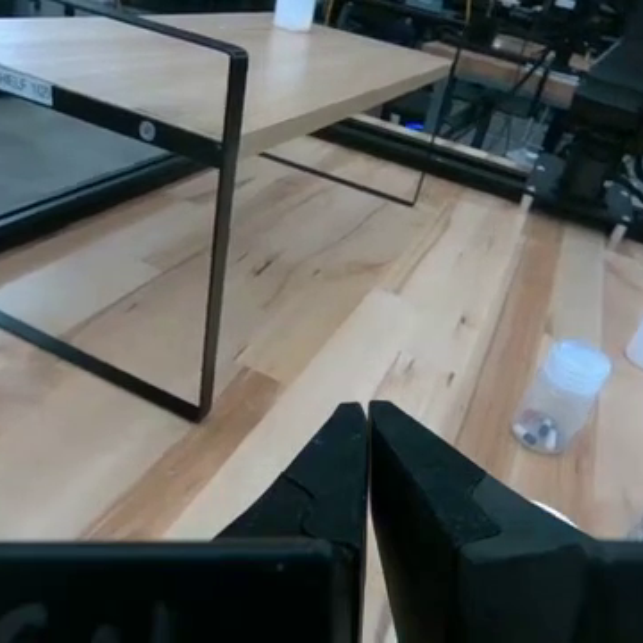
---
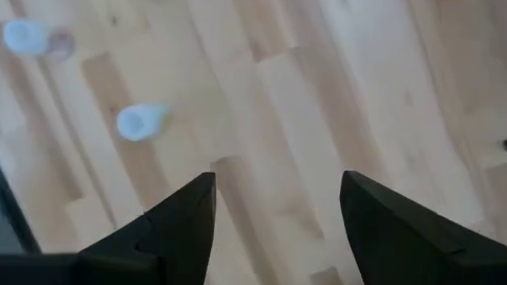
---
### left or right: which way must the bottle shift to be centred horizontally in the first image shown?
left

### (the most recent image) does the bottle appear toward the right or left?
left

